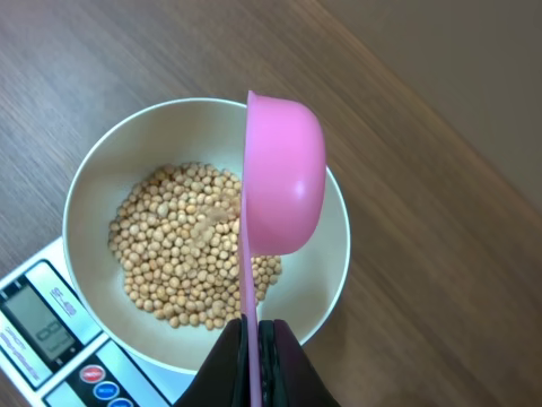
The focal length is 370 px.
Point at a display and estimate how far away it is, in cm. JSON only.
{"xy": [40, 322], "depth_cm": 24.4}
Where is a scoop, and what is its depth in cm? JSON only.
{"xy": [282, 173], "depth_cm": 11.6}
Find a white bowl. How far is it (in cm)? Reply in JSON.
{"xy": [185, 130], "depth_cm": 25.3}
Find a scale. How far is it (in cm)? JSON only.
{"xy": [67, 366], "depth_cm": 23.9}
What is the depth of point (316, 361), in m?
0.300
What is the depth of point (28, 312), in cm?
24.4
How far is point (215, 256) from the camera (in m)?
0.262
